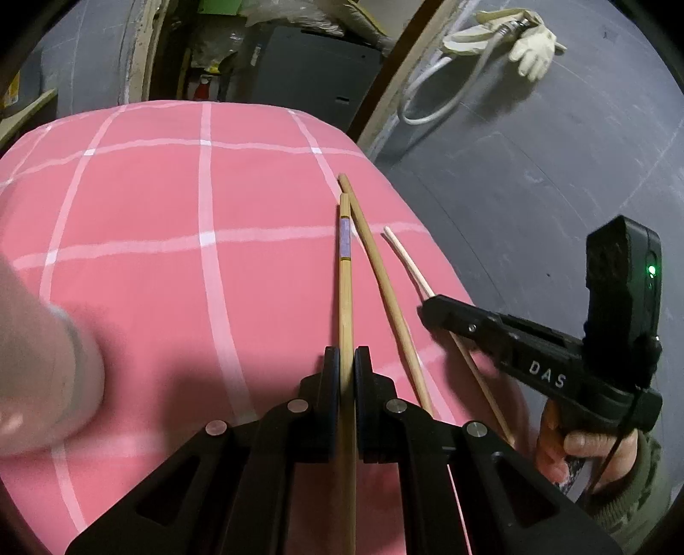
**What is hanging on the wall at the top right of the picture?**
A pair of pale gloves is hanging there with a whitish hose.

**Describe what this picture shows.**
A black gripper holds a thin wooden stick above a pink checked cloth with two more sticks on it, while a hand on the right holds another black gripper.

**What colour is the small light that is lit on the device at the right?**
Green

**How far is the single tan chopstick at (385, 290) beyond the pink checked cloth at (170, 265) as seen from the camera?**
5.2 centimetres

